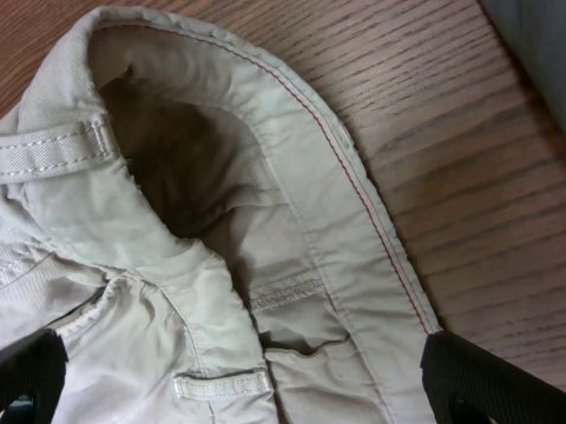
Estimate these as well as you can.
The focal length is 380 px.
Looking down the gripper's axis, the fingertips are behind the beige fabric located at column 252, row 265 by 8cm.
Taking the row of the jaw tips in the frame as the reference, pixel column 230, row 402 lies below it.
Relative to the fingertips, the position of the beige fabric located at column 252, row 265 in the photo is higher.
